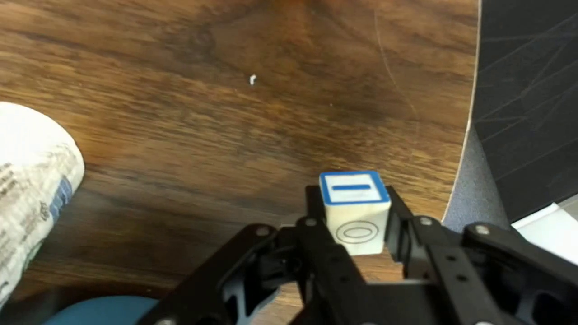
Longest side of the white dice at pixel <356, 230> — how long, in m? 0.039 m
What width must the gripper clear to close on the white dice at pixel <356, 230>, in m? 0.028 m
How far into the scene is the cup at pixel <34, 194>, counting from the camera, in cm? 13.5 cm
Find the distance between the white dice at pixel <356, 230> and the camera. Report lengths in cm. 14.7 cm
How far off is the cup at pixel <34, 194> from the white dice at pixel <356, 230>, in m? 0.135 m
